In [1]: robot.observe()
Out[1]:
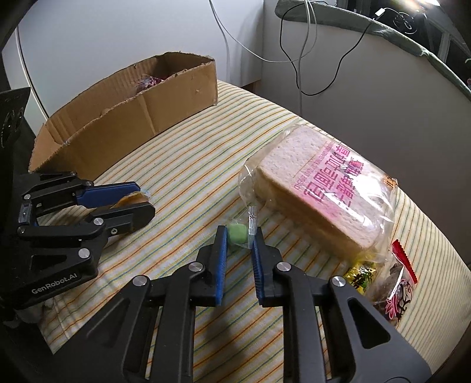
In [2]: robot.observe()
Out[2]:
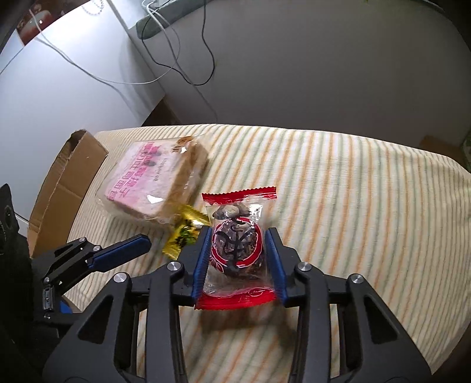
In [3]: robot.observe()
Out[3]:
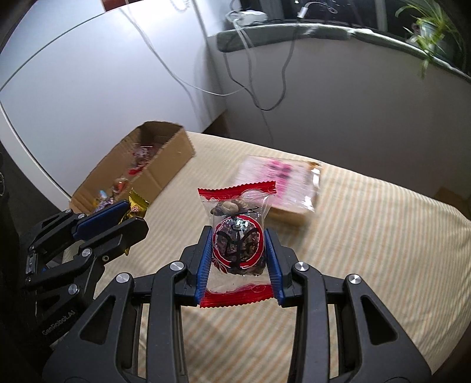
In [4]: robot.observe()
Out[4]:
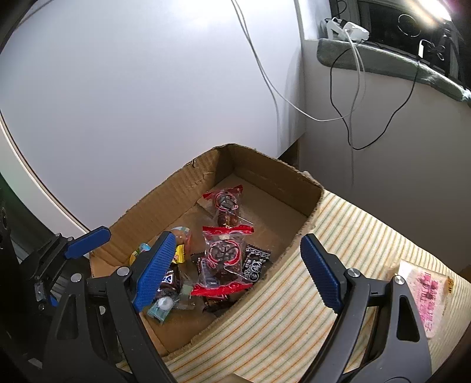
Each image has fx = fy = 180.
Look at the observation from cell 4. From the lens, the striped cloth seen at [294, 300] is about 156 mm away.
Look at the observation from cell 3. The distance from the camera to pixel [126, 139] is 353 mm.
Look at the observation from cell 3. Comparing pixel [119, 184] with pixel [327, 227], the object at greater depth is pixel [119, 184].
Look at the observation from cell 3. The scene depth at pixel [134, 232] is 107 mm.
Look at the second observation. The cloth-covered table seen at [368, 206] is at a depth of 109 mm.
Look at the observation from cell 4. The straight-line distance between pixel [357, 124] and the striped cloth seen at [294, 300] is 468 mm.
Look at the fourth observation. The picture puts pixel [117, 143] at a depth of 198 mm.
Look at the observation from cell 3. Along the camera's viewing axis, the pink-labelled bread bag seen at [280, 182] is 211 mm out.
